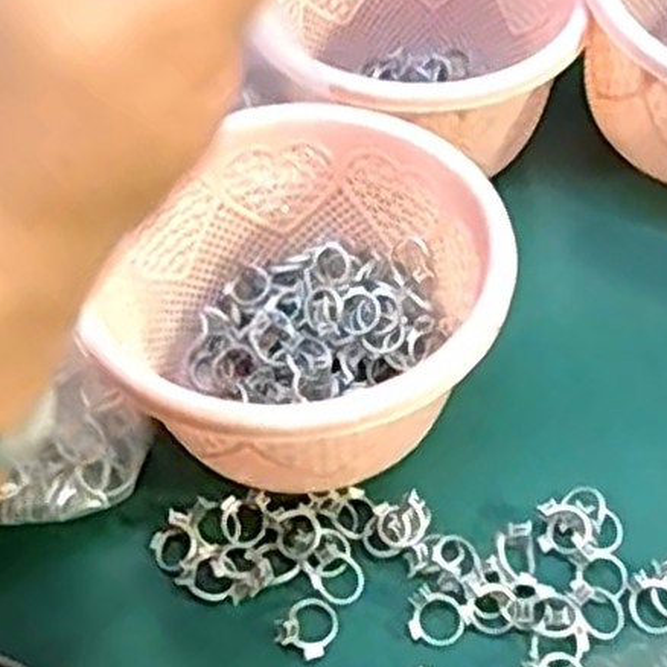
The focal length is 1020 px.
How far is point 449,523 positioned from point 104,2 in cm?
23.7

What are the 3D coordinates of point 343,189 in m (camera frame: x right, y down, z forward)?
(0.004, -0.058, 0.415)

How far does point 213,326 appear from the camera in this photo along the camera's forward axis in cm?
41.5

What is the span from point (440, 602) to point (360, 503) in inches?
1.92

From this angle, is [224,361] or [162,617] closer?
[162,617]

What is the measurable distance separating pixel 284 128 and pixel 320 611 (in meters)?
0.182

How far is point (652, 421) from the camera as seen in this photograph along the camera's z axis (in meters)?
0.397

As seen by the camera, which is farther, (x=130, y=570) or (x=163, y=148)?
(x=130, y=570)

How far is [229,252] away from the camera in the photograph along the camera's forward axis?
16.88 inches

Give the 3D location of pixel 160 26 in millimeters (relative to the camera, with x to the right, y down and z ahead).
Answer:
(-33, -59, 200)

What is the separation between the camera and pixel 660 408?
40.1cm

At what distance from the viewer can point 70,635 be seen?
364 millimetres

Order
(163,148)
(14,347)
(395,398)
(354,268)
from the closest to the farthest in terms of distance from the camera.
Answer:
(163,148), (14,347), (395,398), (354,268)

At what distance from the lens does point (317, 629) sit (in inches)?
13.90

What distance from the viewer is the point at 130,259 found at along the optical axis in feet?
1.286

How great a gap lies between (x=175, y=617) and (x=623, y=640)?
0.508ft

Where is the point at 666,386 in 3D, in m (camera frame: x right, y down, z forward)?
(0.135, 0.021, 0.407)

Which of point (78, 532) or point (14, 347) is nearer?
point (14, 347)

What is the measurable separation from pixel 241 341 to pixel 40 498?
0.317ft

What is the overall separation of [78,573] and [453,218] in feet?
0.618

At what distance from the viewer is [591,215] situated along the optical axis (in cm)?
46.8

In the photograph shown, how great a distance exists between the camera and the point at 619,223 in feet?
1.527

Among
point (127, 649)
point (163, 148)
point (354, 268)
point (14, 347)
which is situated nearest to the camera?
point (163, 148)
